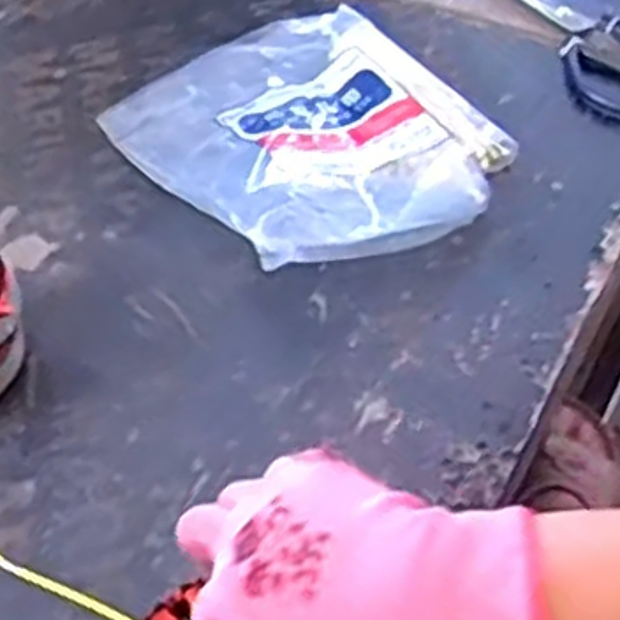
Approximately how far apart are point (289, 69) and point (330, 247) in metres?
0.209

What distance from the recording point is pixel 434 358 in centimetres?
55.8

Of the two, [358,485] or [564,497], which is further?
[564,497]

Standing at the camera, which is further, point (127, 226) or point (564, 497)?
point (564, 497)

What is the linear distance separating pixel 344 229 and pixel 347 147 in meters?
0.095

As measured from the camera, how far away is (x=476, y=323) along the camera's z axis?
0.568 metres

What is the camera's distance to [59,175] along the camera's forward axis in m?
0.683

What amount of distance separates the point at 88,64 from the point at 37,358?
0.266 metres

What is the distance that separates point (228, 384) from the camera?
1.832 ft

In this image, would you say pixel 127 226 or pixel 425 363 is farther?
pixel 127 226

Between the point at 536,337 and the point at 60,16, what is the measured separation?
0.462 meters

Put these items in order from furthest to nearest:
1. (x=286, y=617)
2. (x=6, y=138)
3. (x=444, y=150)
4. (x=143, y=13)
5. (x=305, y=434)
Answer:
(x=143, y=13) → (x=6, y=138) → (x=444, y=150) → (x=305, y=434) → (x=286, y=617)

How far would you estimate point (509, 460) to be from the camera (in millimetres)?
510

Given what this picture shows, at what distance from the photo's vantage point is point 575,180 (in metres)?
0.625

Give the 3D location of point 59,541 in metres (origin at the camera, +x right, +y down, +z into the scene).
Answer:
(-0.122, 0.112, 0.509)

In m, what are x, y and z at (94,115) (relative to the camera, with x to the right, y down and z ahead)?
(-0.150, -0.136, 0.716)

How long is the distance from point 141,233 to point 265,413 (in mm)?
161

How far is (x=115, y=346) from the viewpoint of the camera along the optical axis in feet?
1.924

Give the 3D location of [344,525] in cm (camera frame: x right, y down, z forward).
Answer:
(1.3, 7.8, 37.7)

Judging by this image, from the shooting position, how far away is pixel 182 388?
22.07 inches

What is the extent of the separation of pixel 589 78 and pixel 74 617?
18.33 inches

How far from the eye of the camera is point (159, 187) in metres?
0.653

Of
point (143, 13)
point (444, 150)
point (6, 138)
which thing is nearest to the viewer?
point (444, 150)
